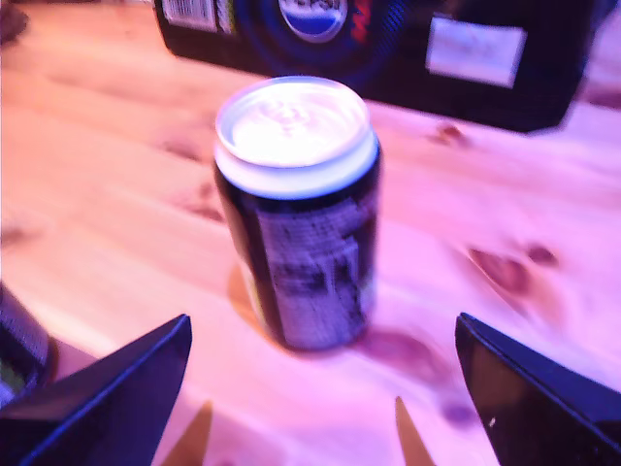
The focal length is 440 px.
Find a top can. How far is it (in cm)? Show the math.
Position in the image: (292, 121)
Opposite edges: (216, 127), (369, 117)
Apparent size = sqrt((369 - 216)**2 + (127 - 117)**2) = 153 px
Actual size ~ 5.5 cm
Depth = focal length * actual size / apparent size = 440 * 5.5 / 153 = 15.8 cm
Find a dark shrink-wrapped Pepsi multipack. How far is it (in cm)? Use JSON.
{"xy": [488, 62], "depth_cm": 30.8}
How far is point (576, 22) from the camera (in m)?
0.276
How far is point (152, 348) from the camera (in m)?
0.106
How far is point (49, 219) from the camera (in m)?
0.299
